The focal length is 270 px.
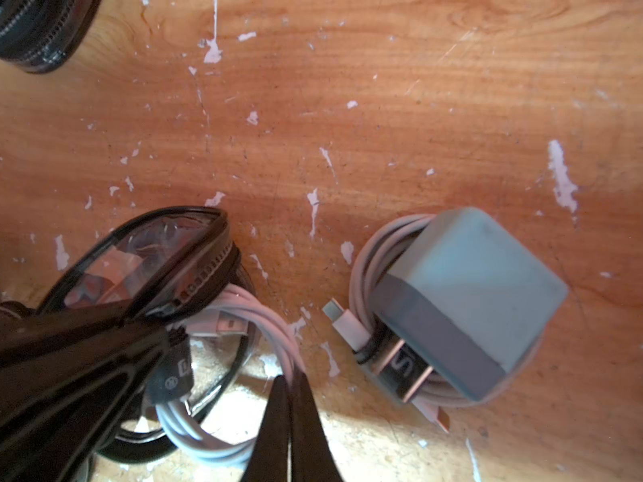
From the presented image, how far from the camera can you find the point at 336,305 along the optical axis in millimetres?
111

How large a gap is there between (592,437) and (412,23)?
0.580 ft

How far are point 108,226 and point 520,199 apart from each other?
206 millimetres

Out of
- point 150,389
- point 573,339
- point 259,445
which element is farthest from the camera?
point 573,339

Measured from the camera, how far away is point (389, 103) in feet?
0.429

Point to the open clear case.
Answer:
(148, 254)

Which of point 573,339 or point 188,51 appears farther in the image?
point 188,51

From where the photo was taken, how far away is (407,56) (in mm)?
131

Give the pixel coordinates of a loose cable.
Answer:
(268, 330)

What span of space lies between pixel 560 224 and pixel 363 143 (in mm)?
86

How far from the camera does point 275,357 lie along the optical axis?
0.424 feet

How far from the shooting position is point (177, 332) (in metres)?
0.091

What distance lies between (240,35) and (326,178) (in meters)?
0.090

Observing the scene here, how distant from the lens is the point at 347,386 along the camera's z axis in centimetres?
12.6

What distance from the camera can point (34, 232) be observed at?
14.7 cm

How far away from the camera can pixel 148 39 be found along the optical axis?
0.482ft

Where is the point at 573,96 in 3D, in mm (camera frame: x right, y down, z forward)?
(104, -56, 124)

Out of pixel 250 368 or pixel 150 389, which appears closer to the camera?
pixel 150 389

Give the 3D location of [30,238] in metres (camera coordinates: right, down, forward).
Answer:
(-0.180, -0.001, 0.147)
